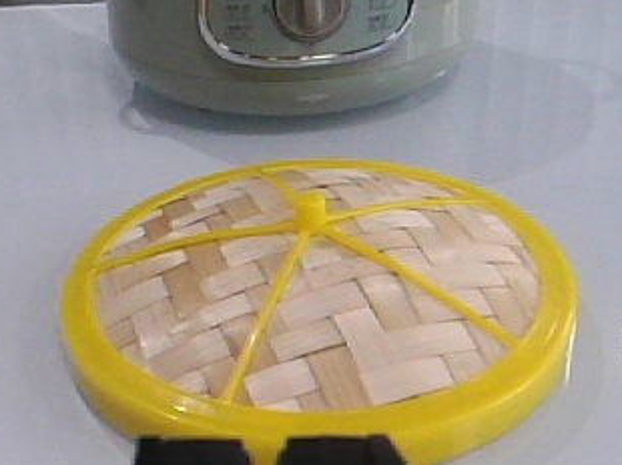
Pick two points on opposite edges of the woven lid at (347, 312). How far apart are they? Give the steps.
Real span ≈ 20.7 cm
Edges: (65, 327), (574, 301)
Span in pixels = √((574 − 65)² + (327 − 301)²) = 510 px
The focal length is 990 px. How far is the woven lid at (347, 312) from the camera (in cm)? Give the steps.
Distance from the camera = focal length × real span ÷ span in pixels = 990 × 20.7 ÷ 510 = 40.2 cm
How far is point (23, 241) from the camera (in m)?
0.503
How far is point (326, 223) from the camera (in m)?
0.419
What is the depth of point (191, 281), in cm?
40.4
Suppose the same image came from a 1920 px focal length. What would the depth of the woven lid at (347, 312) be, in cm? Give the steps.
Distance from the camera = focal length × real span ÷ span in pixels = 1920 × 20.7 ÷ 510 = 77.9 cm
